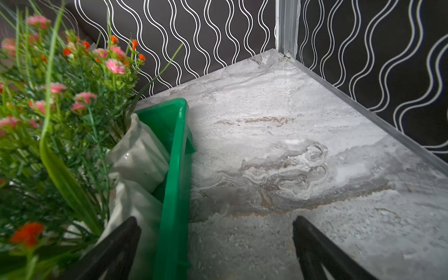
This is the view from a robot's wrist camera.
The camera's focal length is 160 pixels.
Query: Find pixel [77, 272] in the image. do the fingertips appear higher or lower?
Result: In the image, the fingertips appear higher than pixel [77, 272].
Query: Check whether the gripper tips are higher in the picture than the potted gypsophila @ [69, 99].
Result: No.
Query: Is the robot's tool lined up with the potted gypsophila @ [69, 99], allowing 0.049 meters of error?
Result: No
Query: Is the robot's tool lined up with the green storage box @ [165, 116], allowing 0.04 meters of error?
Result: No
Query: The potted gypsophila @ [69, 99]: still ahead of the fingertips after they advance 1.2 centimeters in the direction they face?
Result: Yes
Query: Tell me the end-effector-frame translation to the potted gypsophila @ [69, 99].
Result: In the gripper's frame, the offset from the fingertips to the potted gypsophila @ [69, 99] is 88 millimeters left, 65 millimeters up and 28 millimeters forward.
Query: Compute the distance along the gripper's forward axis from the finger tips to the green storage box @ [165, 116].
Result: Along the tool axis, the green storage box @ [165, 116] sits beyond the tool tip by 164 millimeters.
